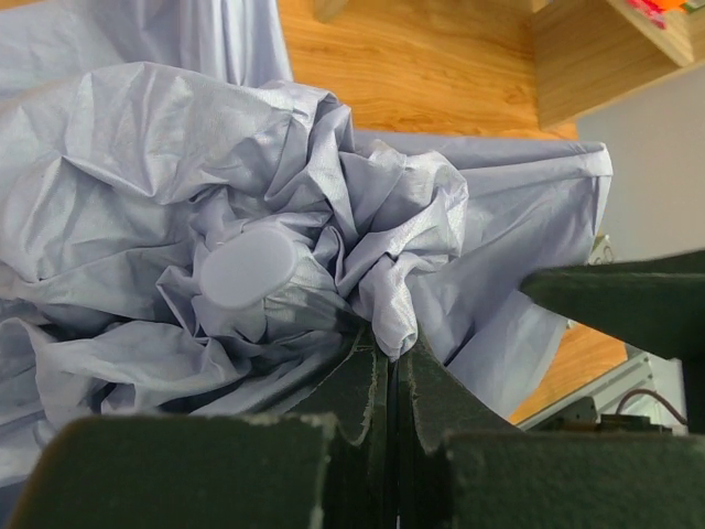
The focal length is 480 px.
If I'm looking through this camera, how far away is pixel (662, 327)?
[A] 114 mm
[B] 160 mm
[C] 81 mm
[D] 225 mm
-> [B] 160 mm
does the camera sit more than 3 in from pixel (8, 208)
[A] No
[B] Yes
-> [B] Yes
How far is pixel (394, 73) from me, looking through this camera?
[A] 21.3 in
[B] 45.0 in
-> [A] 21.3 in
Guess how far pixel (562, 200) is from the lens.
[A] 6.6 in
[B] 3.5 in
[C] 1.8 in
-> [A] 6.6 in
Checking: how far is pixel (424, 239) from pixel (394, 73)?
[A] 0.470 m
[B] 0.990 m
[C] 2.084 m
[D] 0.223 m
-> [A] 0.470 m
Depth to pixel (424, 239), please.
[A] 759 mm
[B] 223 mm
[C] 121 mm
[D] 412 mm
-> [C] 121 mm
